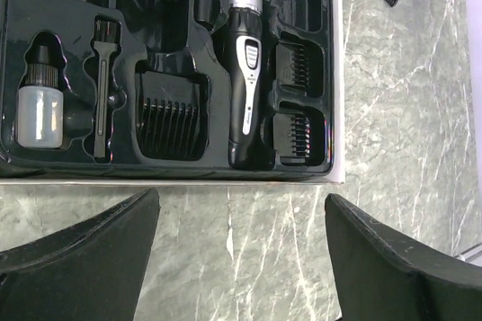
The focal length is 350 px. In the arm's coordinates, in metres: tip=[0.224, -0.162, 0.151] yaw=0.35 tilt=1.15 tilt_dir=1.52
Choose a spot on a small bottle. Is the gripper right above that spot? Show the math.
Small bottle: at (41, 99)
Where the gripper would land: (123, 198)
Offset right in the image: about -0.064 m
Offset up in the image: about 0.050 m
Image right, in the arm's axes = (cos(yaw), sin(yaw)) = (cos(0.35), sin(0.35)) = (0.939, 0.343)
Image up, in the arm's axes = (-sin(yaw), cos(yaw)) = (-0.343, 0.939)
Move = offset right * image right + offset up * image up = -0.064 * (0.939, 0.343) + 0.050 * (-0.343, 0.939) = (-0.077, 0.025) m
Goal = tip + move = (0.224, -0.162) + (-0.077, 0.025) = (0.147, -0.137) m
Distance to move = sqrt((-0.077)^2 + 0.025^2) = 0.081 m
Lined up (within 0.02 m)? 0.081 >= 0.02, so no
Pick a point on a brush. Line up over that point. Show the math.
Brush: at (107, 30)
Where the gripper would land: (123, 198)
Offset right in the image: about -0.034 m
Offset up in the image: about 0.097 m
Image right, in the arm's axes = (cos(yaw), sin(yaw)) = (cos(0.35), sin(0.35)) = (0.939, 0.343)
Image up, in the arm's axes = (-sin(yaw), cos(yaw)) = (-0.343, 0.939)
Move = offset right * image right + offset up * image up = -0.034 * (0.939, 0.343) + 0.097 * (-0.343, 0.939) = (-0.065, 0.079) m
Goal = tip + move = (0.224, -0.162) + (-0.065, 0.079) = (0.159, -0.083) m
Distance to move = sqrt((-0.065)^2 + 0.079^2) = 0.102 m
Already lined up (within 0.02 m)? 0.102 >= 0.02, so no
